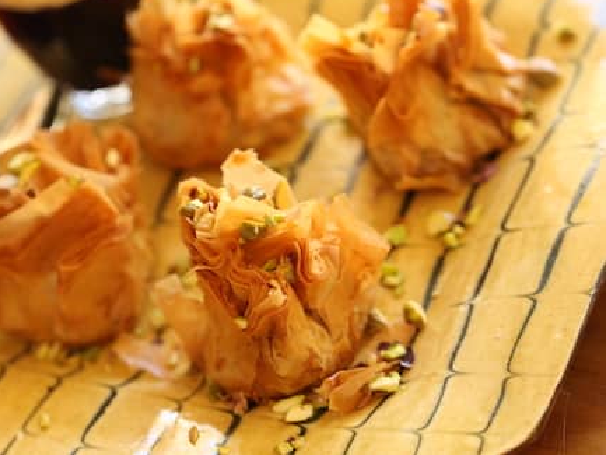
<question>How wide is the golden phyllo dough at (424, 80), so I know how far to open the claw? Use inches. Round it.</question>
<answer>2 inches</answer>
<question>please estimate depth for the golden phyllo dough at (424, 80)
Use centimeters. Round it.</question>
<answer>45 centimeters</answer>
